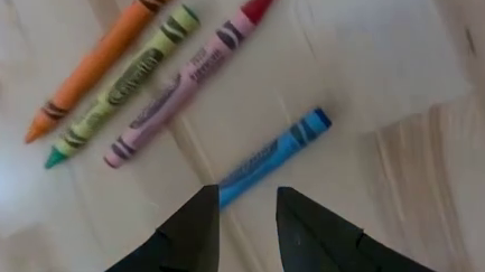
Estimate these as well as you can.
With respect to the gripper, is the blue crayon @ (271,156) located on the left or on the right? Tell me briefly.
Easy: right.

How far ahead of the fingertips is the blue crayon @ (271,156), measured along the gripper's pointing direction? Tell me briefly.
About 1.0 inches along the axis.

